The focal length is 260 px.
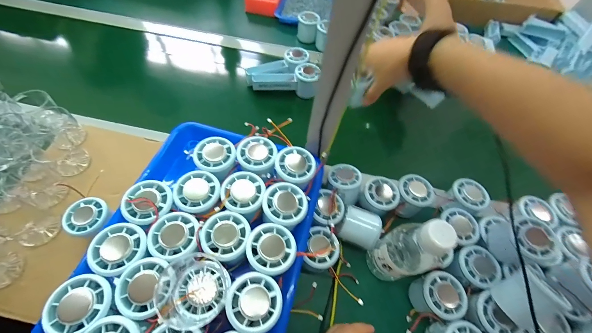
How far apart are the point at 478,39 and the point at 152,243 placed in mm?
852

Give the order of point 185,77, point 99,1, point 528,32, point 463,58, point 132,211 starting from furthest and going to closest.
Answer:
1. point 185,77
2. point 99,1
3. point 528,32
4. point 132,211
5. point 463,58

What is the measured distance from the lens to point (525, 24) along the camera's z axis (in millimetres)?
746

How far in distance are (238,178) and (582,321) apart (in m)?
0.479

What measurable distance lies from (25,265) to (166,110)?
1.110m

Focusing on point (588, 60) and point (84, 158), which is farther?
point (588, 60)

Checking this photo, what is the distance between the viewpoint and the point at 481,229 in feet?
1.303

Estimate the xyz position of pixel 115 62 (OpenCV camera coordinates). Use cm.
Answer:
(-79.9, -46.2, 114.2)

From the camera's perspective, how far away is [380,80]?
0.371m

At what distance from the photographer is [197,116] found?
143.0cm

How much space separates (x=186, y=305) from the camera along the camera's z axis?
10.30 inches

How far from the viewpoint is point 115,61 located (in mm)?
1139

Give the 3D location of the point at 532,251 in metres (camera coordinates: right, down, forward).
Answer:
(0.301, 0.108, 0.328)

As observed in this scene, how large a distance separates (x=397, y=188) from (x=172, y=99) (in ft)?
4.248

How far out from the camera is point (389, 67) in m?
0.339

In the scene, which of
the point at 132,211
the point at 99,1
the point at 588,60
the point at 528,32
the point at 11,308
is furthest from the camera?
the point at 99,1

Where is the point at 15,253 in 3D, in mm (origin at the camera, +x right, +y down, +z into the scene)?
(-415, 129, 381)

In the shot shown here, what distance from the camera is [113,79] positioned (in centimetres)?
116.8

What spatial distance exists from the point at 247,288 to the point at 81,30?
4.175 feet

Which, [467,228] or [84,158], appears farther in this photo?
[84,158]

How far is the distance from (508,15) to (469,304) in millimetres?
933

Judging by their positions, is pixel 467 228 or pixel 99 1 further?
pixel 99 1

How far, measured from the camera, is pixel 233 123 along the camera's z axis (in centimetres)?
99.7
